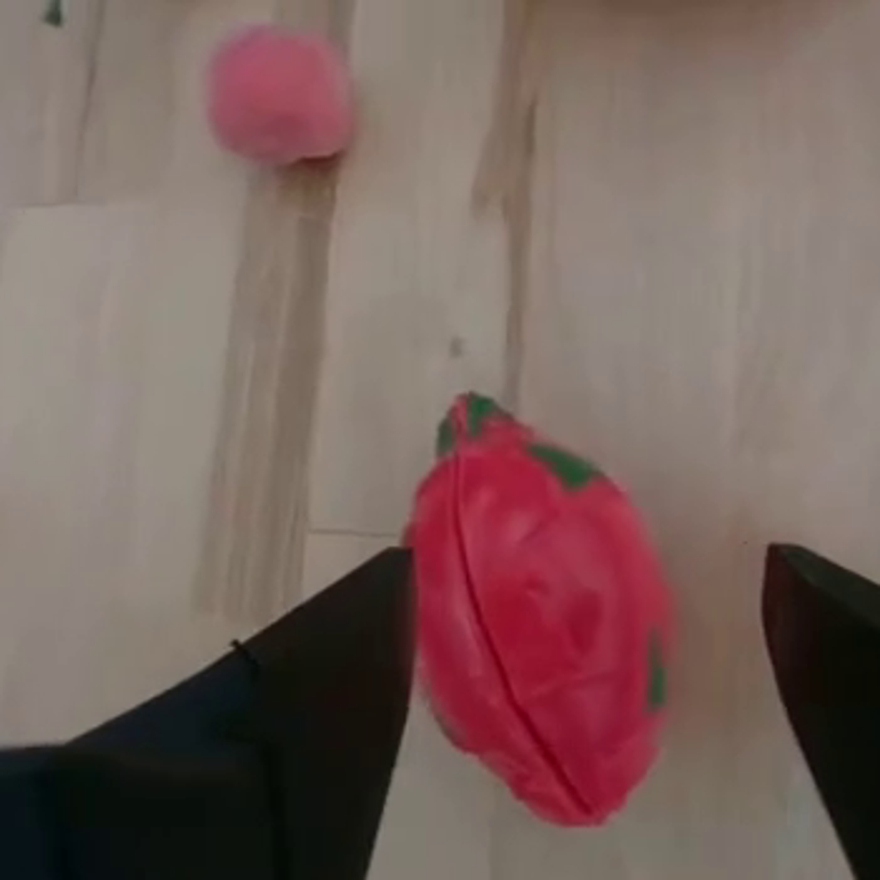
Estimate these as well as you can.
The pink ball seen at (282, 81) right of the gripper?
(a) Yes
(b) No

(b)

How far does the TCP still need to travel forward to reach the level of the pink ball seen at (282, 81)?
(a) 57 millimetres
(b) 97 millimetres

(b)

